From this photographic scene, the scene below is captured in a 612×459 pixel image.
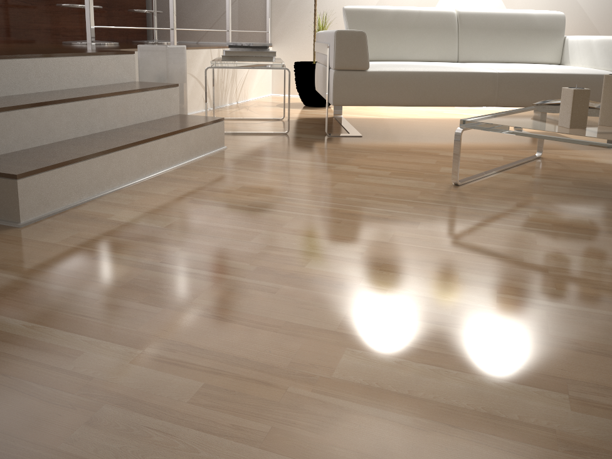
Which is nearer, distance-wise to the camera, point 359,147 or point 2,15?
point 359,147

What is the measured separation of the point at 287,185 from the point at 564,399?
4.25 feet

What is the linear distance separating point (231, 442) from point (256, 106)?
353 cm

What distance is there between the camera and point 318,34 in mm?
3358

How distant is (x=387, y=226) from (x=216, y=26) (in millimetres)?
3886

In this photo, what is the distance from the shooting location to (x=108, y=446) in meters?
0.80

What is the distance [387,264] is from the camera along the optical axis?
137cm

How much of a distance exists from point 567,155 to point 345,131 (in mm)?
1169

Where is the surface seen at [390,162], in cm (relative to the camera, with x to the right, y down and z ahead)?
(38, -30, 243)

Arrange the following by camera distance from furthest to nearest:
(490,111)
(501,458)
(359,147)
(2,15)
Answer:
(490,111) → (2,15) → (359,147) → (501,458)

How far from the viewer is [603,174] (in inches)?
90.3

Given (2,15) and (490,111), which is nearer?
(2,15)

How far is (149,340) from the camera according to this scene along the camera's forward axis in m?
1.04

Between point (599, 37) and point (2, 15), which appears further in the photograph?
point (2, 15)

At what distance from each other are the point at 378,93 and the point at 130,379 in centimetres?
218

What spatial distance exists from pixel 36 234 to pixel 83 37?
3.39 m

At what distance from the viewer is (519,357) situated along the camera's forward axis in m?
1.01

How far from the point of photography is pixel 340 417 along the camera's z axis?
0.86m

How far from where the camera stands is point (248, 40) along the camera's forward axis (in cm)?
481

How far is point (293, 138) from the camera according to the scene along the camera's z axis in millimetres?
2920

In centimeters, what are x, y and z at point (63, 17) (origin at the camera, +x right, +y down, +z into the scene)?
(-189, -164, 408)

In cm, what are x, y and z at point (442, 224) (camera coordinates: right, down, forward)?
(41, -2, 166)

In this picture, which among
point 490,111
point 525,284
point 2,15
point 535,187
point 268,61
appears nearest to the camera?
point 525,284
